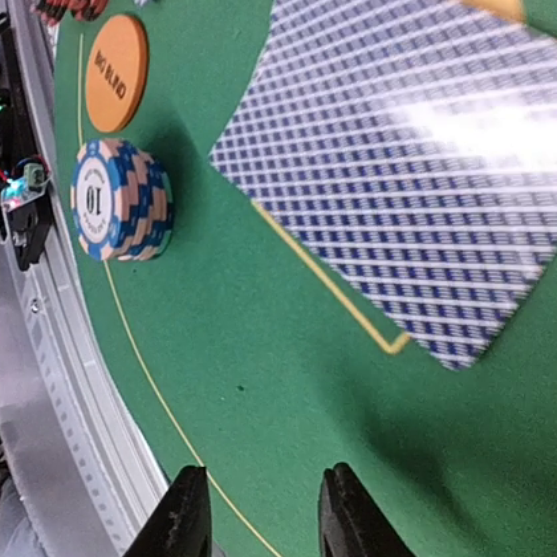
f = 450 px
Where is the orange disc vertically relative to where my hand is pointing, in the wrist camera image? Just 3.2 in up.
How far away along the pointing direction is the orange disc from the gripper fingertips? About 4.5 in along the axis.
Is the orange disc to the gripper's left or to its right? Should be left.
